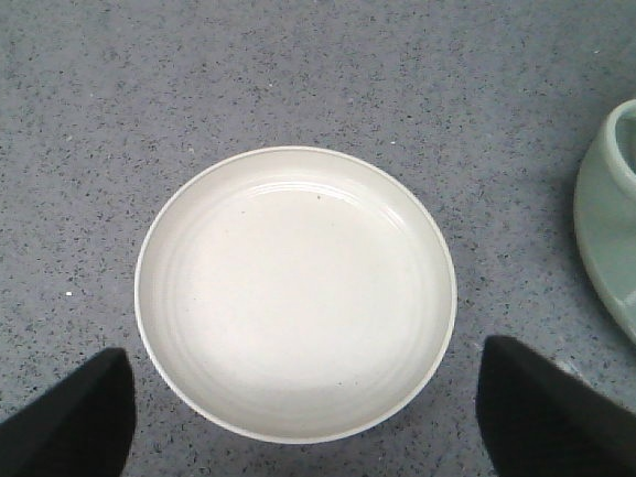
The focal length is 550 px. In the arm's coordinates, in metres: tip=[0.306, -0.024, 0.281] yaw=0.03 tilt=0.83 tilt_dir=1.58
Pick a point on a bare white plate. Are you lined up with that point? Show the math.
Bare white plate: pixel (297, 291)
Going straight down, the gripper lands at: (284, 457)
Error right in the picture ≈ 0.006 m
Error up in the picture ≈ 0.097 m
Picture right, in the arm's axes = (cos(yaw), sin(yaw)) = (cos(0.03), sin(0.03)) = (1.000, 0.030)
Picture up, in the arm's axes = (-sin(yaw), cos(yaw)) = (-0.030, 1.000)
Move = error right × picture right + error up × picture up = 0.006 × (1.000, 0.030) + 0.097 × (-0.030, 1.000) = (0.003, 0.097) m
New position = tip + move = (0.306, -0.024) + (0.003, 0.097) = (0.309, 0.073) m
Length of the move = √(0.003² + 0.097²) = 0.097 m
Lined up (within 0.02 m)? 0.097 ≥ 0.02, so no
